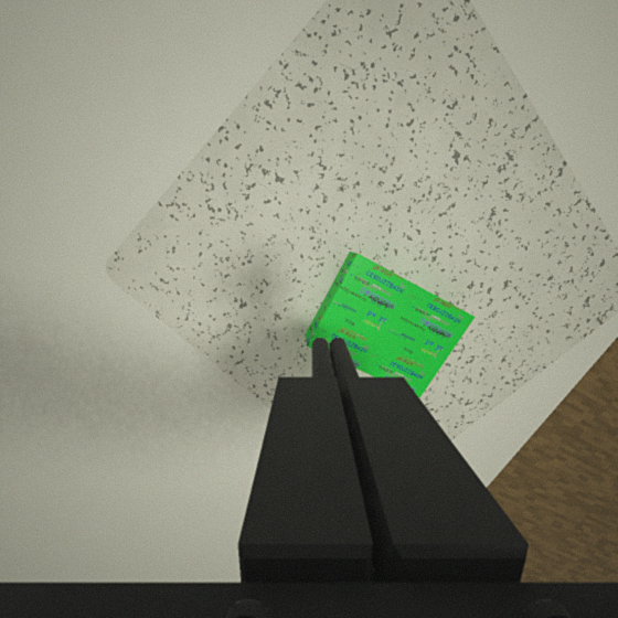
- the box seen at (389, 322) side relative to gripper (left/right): right
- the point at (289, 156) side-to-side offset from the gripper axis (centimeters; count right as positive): -2.5
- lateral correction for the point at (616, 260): right
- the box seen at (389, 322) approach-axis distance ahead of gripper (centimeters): 7.6
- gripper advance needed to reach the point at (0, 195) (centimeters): 9.0
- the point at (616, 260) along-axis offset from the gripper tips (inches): 4.5
